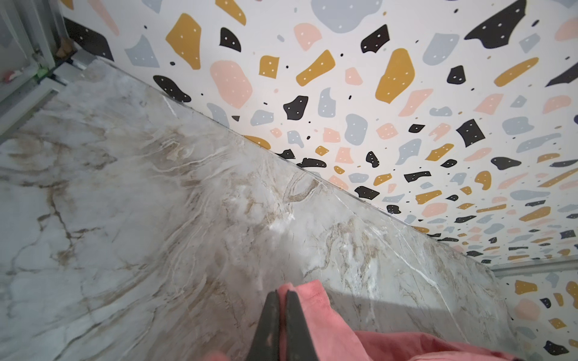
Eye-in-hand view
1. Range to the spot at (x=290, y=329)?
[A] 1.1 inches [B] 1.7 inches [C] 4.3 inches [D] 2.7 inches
[D] 2.7 inches
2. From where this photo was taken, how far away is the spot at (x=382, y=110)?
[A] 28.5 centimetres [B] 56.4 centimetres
[A] 28.5 centimetres
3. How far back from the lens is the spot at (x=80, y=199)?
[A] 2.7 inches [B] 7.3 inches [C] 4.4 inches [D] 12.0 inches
[B] 7.3 inches
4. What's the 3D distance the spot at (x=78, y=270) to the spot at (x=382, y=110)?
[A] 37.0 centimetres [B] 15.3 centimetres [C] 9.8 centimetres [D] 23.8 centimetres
[A] 37.0 centimetres
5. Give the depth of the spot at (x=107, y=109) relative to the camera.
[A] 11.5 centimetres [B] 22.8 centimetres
[B] 22.8 centimetres
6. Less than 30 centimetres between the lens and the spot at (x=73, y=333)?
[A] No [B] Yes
[B] Yes
